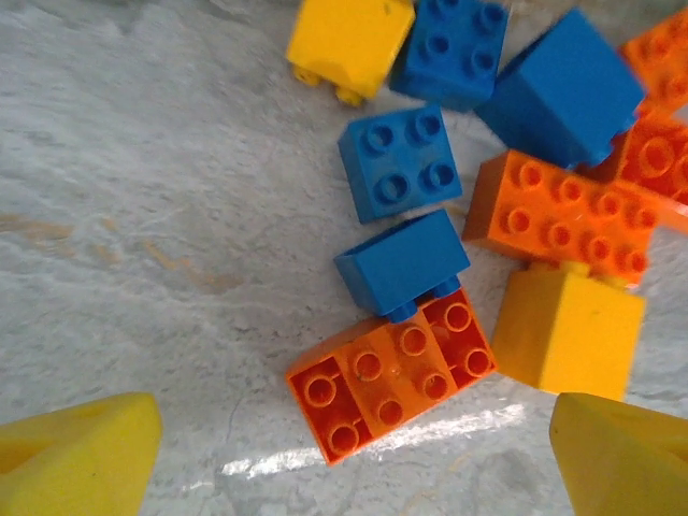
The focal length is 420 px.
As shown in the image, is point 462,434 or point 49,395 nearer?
point 49,395

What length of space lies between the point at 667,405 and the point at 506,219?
0.386ft

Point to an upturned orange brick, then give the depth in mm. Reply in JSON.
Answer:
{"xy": [392, 371], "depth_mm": 132}

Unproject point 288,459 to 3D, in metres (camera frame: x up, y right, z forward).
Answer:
(-0.069, -0.021, 0.143)

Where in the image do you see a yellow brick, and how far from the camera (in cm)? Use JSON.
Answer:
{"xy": [569, 328], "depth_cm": 13.2}

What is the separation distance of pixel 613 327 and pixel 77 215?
17.5 cm

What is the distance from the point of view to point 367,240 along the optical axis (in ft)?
0.49

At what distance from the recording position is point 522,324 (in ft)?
0.48

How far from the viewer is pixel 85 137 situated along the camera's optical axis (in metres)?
0.13

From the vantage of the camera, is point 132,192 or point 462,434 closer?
point 132,192

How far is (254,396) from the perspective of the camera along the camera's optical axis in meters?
0.14

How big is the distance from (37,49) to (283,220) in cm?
9.2

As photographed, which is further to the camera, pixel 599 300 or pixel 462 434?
pixel 462 434

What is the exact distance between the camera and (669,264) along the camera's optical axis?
0.18 m

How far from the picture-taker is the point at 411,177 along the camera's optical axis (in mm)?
135

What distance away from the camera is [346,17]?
124 mm

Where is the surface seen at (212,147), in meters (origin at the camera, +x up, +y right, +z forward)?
(0.037, -0.046, 0.141)

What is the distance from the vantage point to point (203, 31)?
0.462 feet

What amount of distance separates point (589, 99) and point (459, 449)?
130 millimetres
